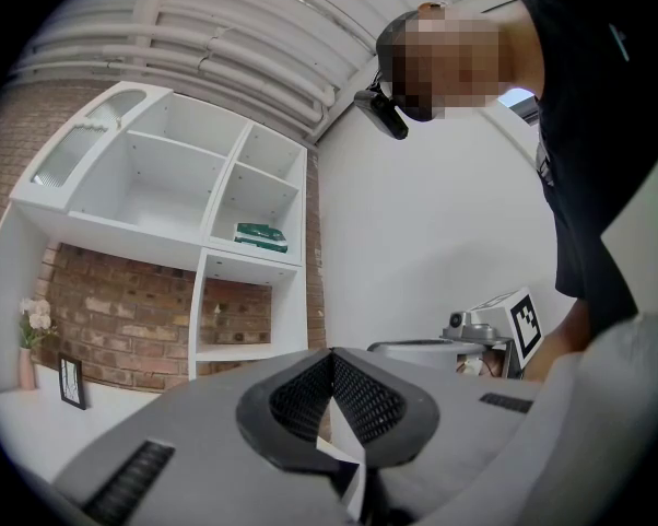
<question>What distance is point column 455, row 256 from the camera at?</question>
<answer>462mm</answer>
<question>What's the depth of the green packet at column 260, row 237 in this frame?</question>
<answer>481mm</answer>
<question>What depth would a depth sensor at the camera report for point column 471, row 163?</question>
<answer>433mm</answer>
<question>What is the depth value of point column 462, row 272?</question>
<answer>435mm</answer>
